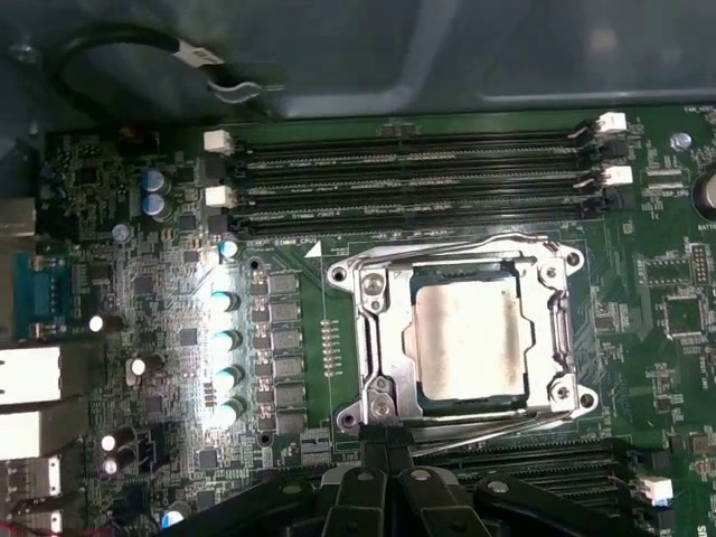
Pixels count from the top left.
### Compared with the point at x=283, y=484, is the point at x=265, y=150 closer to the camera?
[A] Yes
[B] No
[B] No

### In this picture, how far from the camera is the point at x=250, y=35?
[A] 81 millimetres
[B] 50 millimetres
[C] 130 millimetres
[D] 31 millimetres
[C] 130 millimetres

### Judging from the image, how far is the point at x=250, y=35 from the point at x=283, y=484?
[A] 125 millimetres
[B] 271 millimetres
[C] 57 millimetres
[A] 125 millimetres

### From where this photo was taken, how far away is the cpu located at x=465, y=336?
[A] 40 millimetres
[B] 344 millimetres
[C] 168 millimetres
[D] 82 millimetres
[C] 168 millimetres

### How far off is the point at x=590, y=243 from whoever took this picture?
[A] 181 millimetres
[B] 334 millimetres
[A] 181 millimetres

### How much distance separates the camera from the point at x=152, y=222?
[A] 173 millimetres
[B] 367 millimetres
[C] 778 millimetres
[A] 173 millimetres

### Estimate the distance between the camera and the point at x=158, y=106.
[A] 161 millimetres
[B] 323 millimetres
[A] 161 millimetres

